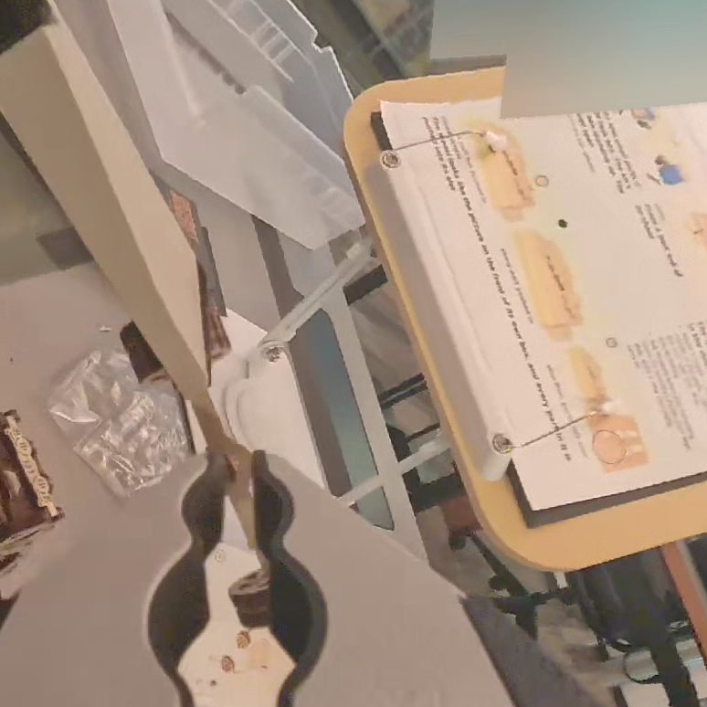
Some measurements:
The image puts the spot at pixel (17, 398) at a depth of 359 mm.
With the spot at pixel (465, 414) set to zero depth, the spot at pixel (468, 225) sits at 71 mm.
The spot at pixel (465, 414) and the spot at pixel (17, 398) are 247 mm apart.
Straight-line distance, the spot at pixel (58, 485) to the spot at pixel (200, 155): 381 mm.
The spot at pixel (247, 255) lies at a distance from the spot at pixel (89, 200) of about 591 mm.
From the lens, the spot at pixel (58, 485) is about 352 mm away.
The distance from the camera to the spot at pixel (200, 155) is 660 mm.
